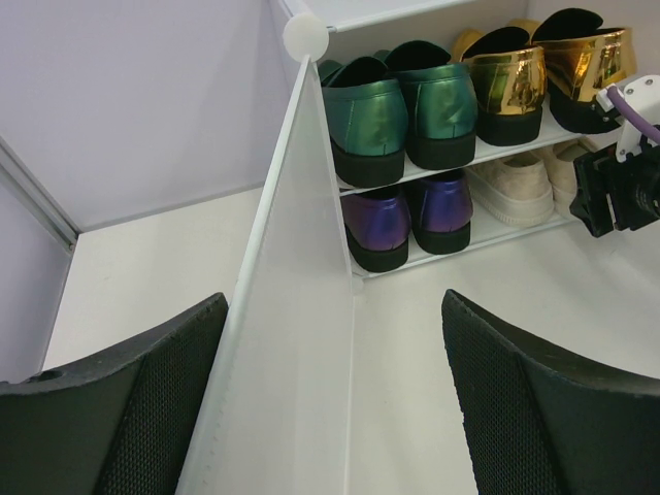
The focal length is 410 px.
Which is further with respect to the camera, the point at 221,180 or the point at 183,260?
the point at 221,180

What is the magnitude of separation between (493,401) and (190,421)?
0.079 m

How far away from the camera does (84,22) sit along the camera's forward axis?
0.515 metres

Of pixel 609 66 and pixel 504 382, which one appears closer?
pixel 504 382

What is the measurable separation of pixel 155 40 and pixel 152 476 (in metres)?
0.606

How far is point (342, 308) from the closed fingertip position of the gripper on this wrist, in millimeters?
264

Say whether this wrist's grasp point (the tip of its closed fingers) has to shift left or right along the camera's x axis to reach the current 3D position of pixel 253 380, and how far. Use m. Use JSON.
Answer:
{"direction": "left", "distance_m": 0.026}

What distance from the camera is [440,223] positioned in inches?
20.26

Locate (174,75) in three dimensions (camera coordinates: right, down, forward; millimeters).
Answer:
(-234, -253, 584)

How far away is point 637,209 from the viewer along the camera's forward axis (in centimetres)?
42.4

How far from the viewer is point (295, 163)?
0.225 m

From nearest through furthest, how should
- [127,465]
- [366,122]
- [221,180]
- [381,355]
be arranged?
[127,465] < [366,122] < [381,355] < [221,180]

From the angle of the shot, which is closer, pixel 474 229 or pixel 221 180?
pixel 474 229

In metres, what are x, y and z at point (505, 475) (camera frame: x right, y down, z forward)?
(0.039, 0.052, 0.092)

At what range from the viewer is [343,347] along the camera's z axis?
1.339 ft

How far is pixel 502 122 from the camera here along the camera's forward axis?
1.487 ft

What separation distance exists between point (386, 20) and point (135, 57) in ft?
1.310

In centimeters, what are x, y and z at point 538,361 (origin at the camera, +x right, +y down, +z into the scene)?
(4.2, 2.3, 8.2)

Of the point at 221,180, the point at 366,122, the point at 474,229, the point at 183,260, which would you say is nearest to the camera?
the point at 366,122

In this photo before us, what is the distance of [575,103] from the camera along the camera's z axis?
0.449m

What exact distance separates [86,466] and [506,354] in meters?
0.084

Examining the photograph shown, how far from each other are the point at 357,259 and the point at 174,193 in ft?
1.235

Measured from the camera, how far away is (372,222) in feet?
1.613

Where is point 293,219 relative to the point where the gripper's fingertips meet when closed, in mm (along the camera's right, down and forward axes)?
(-20, -34, 63)

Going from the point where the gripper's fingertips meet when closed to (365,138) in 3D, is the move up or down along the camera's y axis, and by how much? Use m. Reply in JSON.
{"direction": "up", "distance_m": 0.129}

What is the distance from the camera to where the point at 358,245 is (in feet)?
1.710

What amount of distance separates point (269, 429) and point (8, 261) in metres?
0.617
